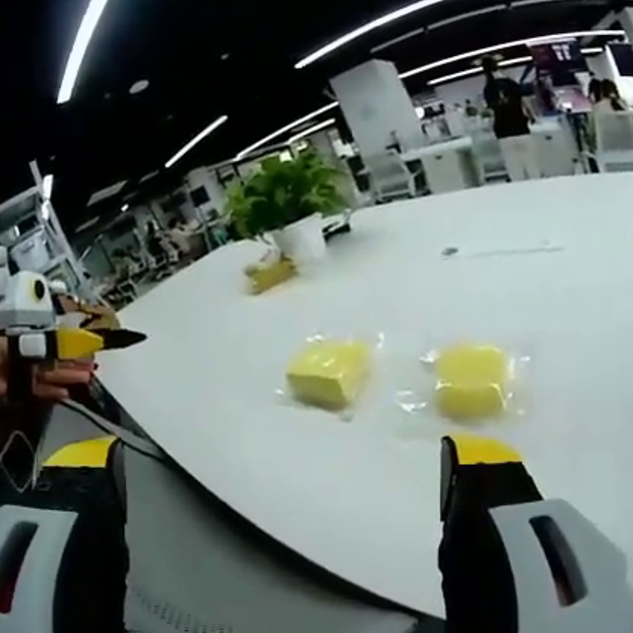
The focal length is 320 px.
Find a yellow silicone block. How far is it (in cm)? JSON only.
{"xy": [328, 374], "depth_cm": 36.0}
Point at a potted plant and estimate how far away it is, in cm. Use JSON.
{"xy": [284, 201], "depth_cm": 79.9}
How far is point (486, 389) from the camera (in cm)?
24.0
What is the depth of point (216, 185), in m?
5.343
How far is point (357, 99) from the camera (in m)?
4.532
